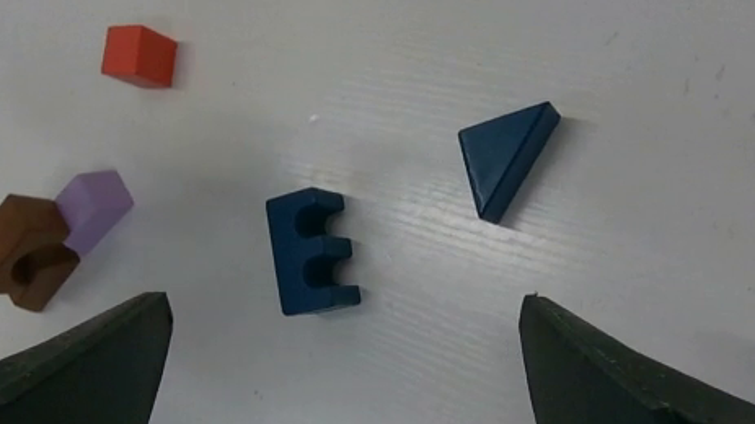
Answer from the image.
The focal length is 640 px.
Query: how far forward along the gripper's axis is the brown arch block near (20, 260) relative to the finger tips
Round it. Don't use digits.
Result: sixteen centimetres
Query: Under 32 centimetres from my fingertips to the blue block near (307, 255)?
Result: yes
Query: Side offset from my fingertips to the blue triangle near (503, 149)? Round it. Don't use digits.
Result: six centimetres to the right
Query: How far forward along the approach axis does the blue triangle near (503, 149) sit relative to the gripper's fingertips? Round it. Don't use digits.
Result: twelve centimetres
